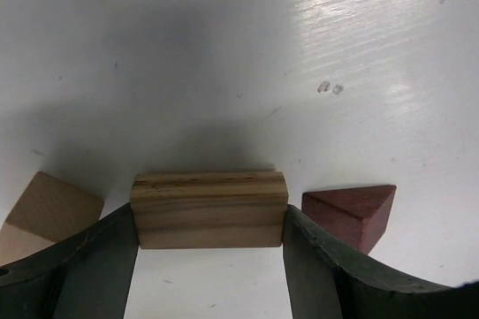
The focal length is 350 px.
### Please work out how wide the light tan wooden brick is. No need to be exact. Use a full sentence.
A gripper closing on the light tan wooden brick needs an opening of about 3 cm.

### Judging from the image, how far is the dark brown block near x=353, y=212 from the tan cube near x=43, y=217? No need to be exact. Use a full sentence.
Taking depth into account, the dark brown block and the tan cube are 12 cm apart.

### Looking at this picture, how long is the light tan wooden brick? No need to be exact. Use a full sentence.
The object referred to as the light tan wooden brick is roughly 6 cm long.

